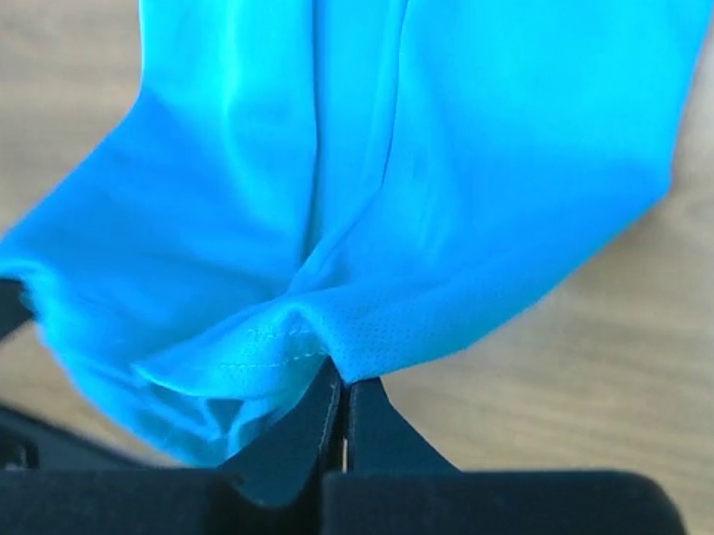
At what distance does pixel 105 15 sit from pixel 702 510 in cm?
34.0

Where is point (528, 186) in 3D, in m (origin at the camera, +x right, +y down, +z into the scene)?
(0.063, -0.029, 0.212)

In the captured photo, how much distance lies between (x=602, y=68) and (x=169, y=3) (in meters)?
0.19

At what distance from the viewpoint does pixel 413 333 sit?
0.14 meters

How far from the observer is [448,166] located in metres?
0.22

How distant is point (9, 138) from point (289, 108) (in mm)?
192

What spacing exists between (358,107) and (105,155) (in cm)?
11.2

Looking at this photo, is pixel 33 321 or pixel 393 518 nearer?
pixel 393 518

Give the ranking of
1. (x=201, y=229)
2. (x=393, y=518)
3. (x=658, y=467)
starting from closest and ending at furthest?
(x=393, y=518) → (x=658, y=467) → (x=201, y=229)

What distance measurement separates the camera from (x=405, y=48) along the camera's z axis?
220mm

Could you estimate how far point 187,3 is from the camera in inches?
10.31

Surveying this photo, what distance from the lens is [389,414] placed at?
4.04 inches

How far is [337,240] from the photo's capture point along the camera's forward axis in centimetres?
24.7

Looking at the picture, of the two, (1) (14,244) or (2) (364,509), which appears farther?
(1) (14,244)

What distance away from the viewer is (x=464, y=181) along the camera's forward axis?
0.22 metres

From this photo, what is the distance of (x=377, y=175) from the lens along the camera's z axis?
237mm

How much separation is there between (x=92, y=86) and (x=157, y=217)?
0.329ft

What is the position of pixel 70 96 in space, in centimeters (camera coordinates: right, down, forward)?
(-15.0, -8.9, 30.9)

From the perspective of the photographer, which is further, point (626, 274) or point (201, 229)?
point (201, 229)

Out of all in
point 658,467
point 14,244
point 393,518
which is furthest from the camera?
point 658,467

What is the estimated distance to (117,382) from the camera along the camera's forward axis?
191mm

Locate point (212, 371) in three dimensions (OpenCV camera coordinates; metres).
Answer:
(-0.039, 0.028, 0.157)

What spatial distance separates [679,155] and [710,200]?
1.8cm
